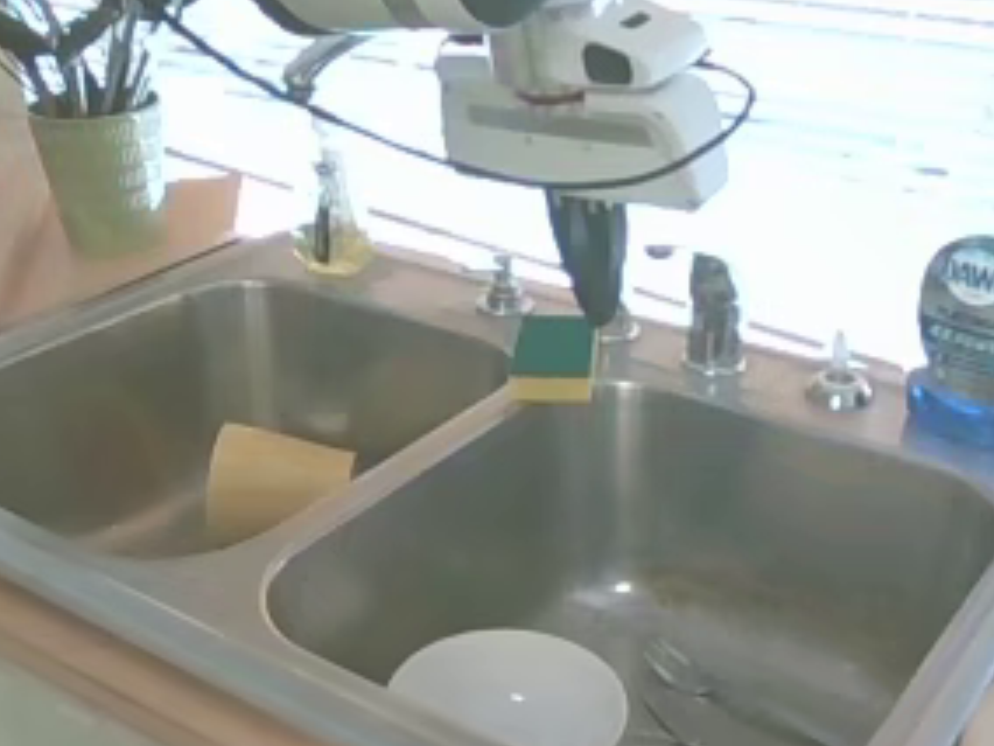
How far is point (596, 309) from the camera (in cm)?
88.8
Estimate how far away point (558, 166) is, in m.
0.839
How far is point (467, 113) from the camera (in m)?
0.869
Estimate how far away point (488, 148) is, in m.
0.871
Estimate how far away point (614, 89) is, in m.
0.762
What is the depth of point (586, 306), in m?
0.893
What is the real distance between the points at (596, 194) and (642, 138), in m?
0.055
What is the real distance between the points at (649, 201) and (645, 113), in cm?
6.0
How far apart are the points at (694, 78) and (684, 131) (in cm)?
3.8
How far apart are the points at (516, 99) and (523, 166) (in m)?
0.047
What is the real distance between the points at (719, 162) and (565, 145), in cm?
9.7
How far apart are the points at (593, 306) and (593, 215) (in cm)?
6.7
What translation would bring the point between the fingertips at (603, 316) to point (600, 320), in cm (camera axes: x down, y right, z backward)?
0.3, -0.3, 1.3
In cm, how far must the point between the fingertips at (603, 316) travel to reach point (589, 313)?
1.4
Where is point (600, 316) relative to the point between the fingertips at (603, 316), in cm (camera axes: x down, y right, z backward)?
0.0, -0.3, 1.5
